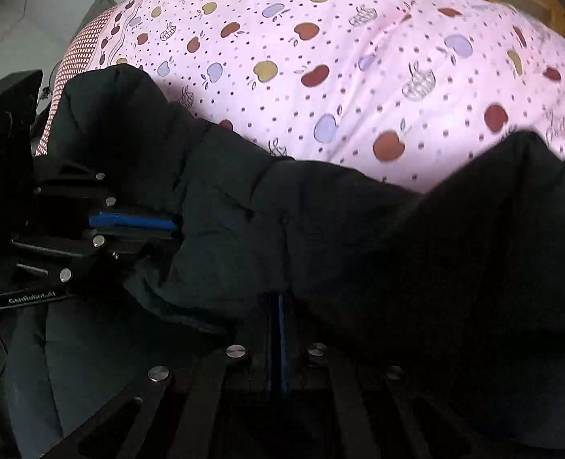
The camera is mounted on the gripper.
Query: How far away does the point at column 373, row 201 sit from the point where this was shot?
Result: 3.7 inches
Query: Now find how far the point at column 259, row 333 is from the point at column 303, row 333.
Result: 0.7 inches
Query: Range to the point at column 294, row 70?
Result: 4.9 inches
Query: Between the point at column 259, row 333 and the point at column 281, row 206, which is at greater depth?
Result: The point at column 281, row 206
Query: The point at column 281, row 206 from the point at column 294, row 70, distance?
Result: 3.3 inches
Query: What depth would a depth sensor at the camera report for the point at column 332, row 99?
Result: 4.6 inches
